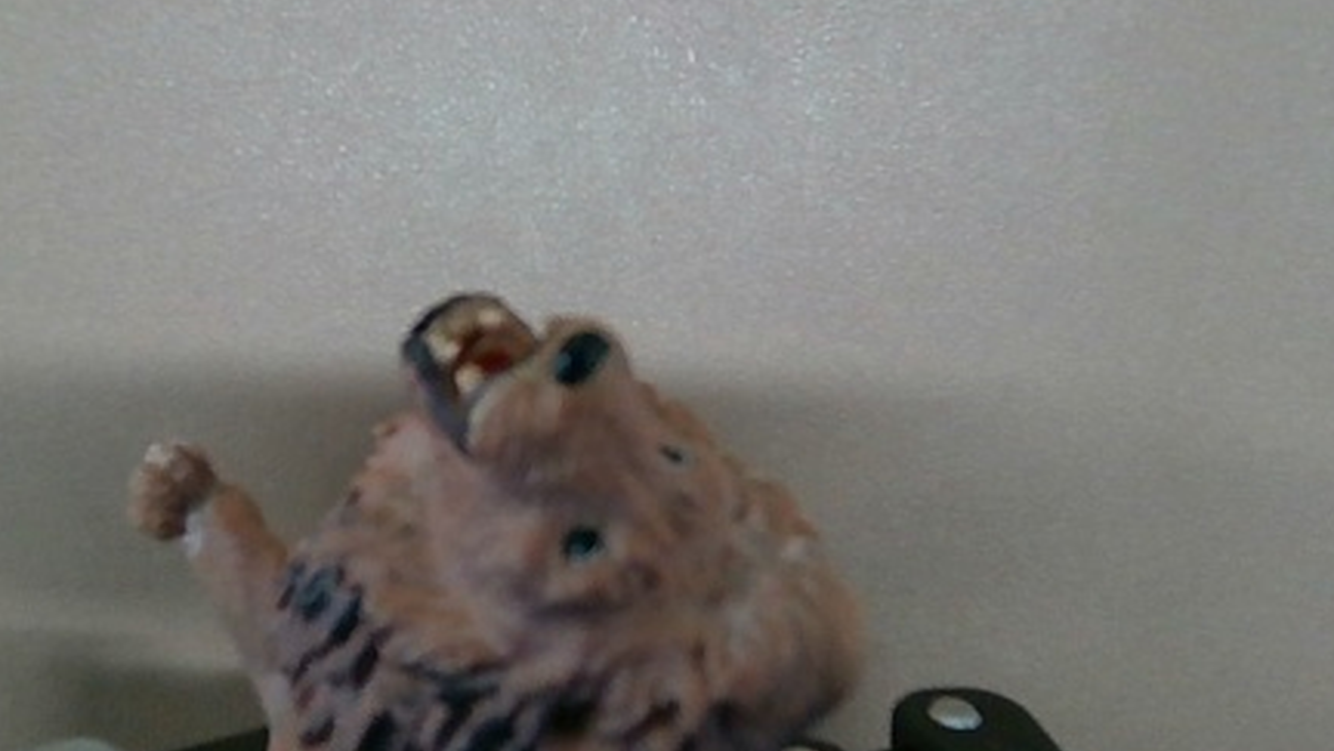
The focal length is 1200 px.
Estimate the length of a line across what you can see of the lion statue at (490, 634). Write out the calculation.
Physical span: about 4.2 cm
Opposite edges: (271, 744), (782, 488)
Apparent span = sqrt((782 - 271)^2 + (744 - 488)^2) = 572 px
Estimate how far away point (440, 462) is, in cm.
8.6
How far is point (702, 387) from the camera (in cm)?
16.7
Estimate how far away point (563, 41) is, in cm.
16.9
